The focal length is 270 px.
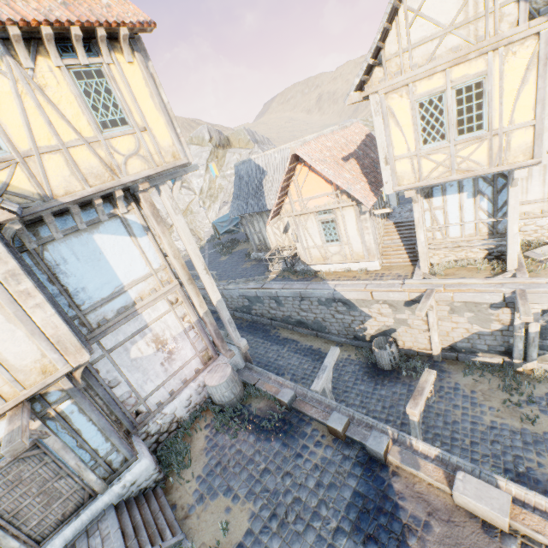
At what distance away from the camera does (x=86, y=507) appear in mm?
6113

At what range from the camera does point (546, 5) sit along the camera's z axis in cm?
579

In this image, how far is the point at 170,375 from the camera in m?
8.25

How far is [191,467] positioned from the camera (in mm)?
7223

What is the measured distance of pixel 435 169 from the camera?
8281mm

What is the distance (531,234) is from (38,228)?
15932mm

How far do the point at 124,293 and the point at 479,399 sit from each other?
11997mm

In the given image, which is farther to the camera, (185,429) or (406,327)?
(406,327)

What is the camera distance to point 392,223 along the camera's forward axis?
1371 centimetres

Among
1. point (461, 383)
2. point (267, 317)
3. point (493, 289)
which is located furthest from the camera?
point (267, 317)

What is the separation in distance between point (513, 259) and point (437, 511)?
8.40 m

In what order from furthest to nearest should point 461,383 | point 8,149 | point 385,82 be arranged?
point 461,383, point 385,82, point 8,149

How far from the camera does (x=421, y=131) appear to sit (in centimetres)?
799

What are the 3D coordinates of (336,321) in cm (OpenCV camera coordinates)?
(307, 235, 1355)

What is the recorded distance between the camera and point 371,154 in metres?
14.8

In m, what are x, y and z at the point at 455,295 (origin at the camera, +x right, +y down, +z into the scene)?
(6.50, 0.78, 9.83)

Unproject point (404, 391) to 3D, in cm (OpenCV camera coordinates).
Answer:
(510, 460, 1071)

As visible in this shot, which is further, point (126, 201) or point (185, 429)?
point (185, 429)

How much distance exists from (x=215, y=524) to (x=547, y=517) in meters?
6.03

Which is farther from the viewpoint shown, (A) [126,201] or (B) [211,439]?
(B) [211,439]

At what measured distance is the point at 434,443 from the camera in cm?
883

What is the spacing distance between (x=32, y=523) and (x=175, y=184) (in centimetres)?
825

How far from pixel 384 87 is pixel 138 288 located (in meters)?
8.93
